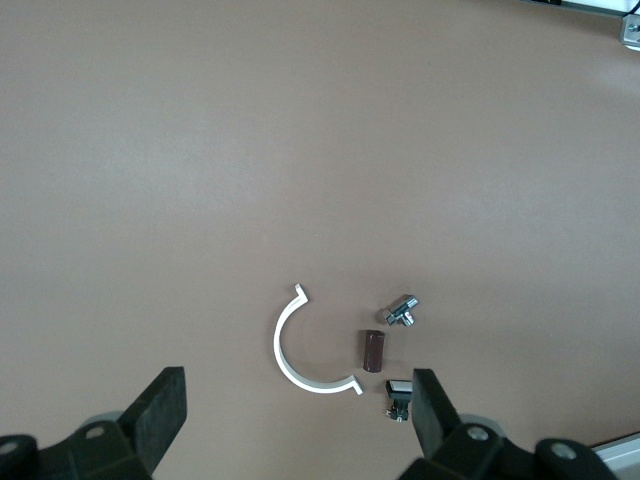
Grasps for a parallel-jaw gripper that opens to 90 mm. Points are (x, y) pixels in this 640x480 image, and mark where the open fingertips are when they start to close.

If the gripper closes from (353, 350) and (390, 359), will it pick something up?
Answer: Yes

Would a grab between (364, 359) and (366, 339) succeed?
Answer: No

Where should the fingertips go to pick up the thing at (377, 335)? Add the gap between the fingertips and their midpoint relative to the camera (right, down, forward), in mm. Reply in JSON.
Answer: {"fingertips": [[357, 348], [386, 349]], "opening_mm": 47, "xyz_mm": [79, 169, 624]}

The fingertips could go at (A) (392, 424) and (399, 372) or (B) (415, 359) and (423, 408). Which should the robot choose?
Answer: A

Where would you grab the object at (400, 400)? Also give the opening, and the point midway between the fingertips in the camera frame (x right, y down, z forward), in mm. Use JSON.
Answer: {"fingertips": [[384, 400], [411, 399]], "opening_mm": 45, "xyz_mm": [122, 255, 633]}

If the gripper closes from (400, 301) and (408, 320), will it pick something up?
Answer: No

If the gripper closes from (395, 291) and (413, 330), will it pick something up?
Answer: Yes

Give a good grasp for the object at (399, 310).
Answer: [[393, 297], [411, 328]]

